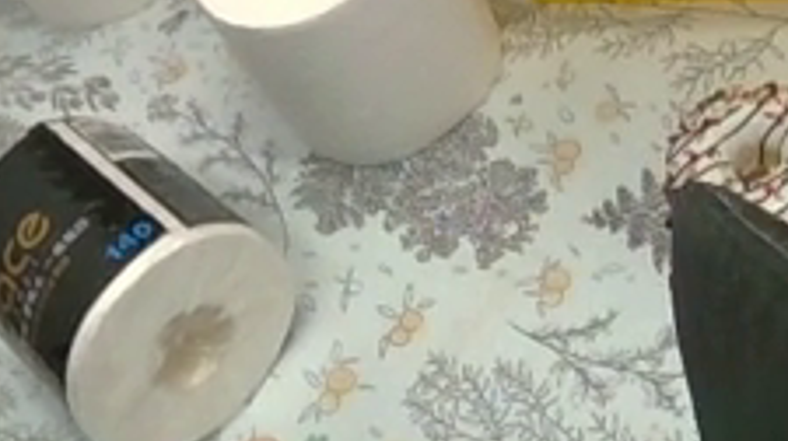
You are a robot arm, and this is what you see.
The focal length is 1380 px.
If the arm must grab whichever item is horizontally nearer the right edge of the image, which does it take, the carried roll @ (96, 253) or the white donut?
The white donut.
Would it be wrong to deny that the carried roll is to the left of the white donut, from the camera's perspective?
Yes.
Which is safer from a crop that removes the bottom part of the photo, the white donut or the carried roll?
The white donut.
